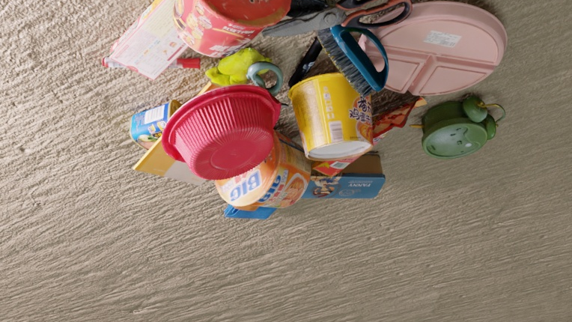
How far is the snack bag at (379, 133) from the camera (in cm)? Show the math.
Opposite edges: (319, 173), (423, 98)
Real span across the line of sight ≈ 22.3 cm
Apparent span = √((423 − 319)² + (173 − 98)²) = 128 px
Focal length ≈ 690 px
Distance from the camera = focal length × real span ÷ apparent span = 690 × 22.3 ÷ 128 = 120.2 cm
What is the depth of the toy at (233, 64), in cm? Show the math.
Opposite edges: (214, 84), (257, 50)
Real span across the line of sight ≈ 8.4 cm
Apparent span = √((257 − 214)² + (84 − 50)²) = 55 px
Distance from the camera = focal length × real span ÷ apparent span = 690 × 8.4 ÷ 55 = 105.4 cm
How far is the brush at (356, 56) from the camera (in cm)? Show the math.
Opposite edges: (335, 25), (381, 90)
Real span across the line of sight ≈ 11.7 cm
Apparent span = √((381 − 335)² + (90 − 25)²) = 80 px
Distance from the camera = focal length × real span ÷ apparent span = 690 × 11.7 ÷ 80 = 100.9 cm
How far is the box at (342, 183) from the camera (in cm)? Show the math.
Opposite edges: (302, 197), (382, 171)
Real span across the line of sight ≈ 16.1 cm
Apparent span = √((382 − 302)² + (197 − 171)²) = 84 px
Distance from the camera = focal length × real span ÷ apparent span = 690 × 16.1 ÷ 84 = 132.3 cm
